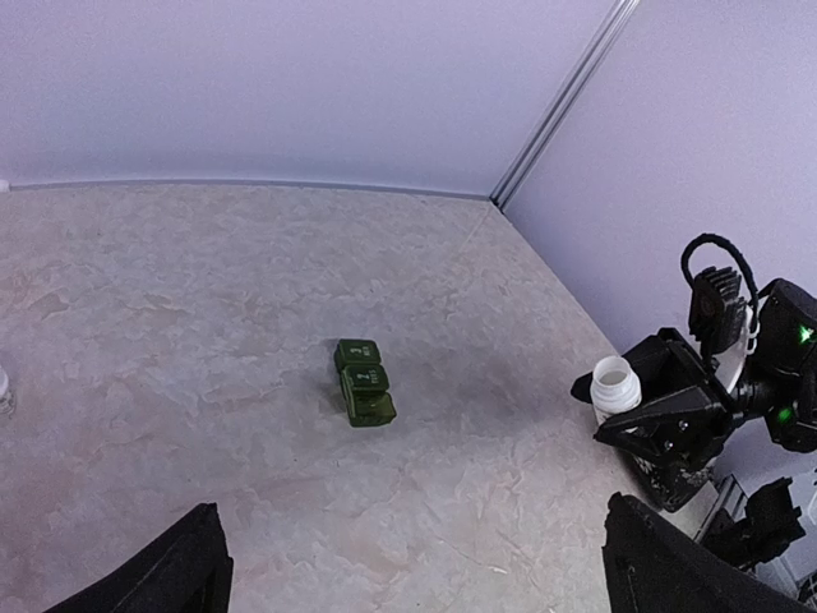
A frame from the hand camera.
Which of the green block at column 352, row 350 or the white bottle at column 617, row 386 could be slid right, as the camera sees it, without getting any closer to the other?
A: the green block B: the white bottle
B
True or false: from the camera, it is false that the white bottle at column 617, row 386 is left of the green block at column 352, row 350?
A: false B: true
B
